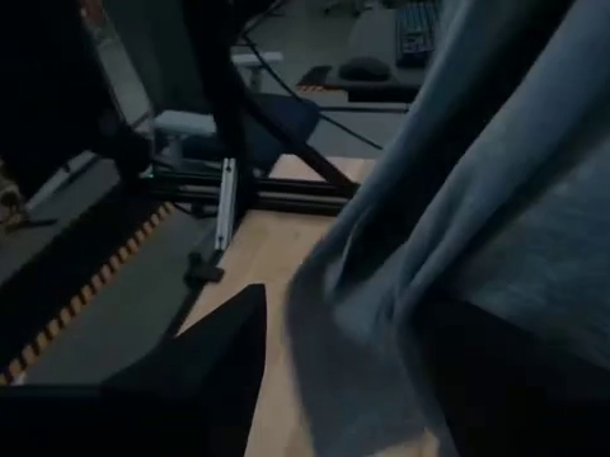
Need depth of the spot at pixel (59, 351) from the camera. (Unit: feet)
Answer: about 5.2 ft
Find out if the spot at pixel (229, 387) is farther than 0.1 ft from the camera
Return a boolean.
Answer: true
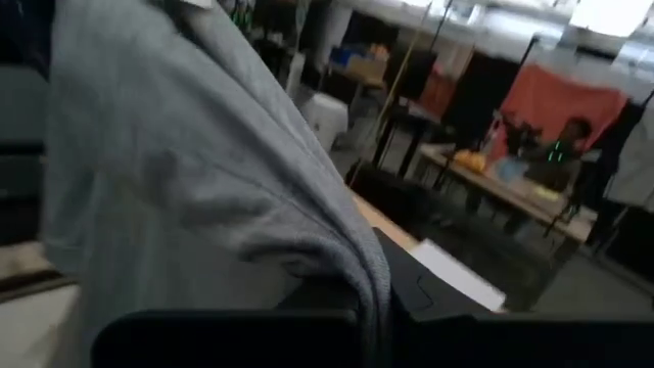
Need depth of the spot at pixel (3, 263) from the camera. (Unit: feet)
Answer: about 2.2 ft
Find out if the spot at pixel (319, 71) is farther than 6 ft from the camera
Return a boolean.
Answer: true
